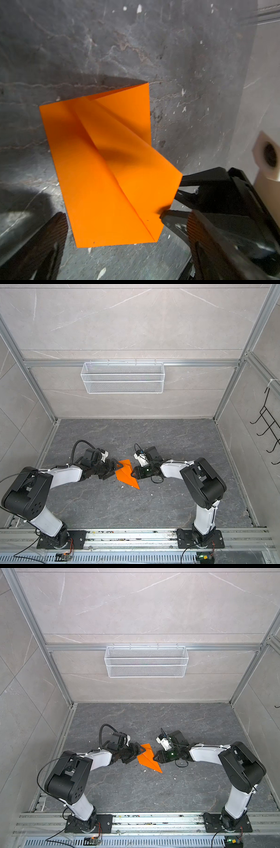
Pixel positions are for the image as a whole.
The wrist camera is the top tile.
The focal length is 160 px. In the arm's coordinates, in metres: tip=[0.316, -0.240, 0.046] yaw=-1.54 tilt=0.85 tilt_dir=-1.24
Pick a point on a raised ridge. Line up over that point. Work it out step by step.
Raised ridge: at (110, 157)
Where the gripper would land: (93, 199)
Offset right in the image ≈ 0.013 m
Offset up in the image ≈ 0.029 m
Image right, in the arm's axes = (cos(yaw), sin(yaw)) = (cos(-1.54), sin(-1.54)) = (0.031, -1.000)
Image up, in the arm's axes = (-sin(yaw), cos(yaw)) = (1.000, 0.031)
Move = offset right · image right + offset up · image up = 0.013 · (0.031, -1.000) + 0.029 · (1.000, 0.031) = (0.029, -0.012) m
New position = tip + move = (0.316, -0.240) + (0.029, -0.012) = (0.345, -0.252) m
Length of the move = √(0.029² + (-0.012)²) = 0.031 m
Lined up to begin with (within 0.02 m)? 0.031 ≥ 0.02, so no
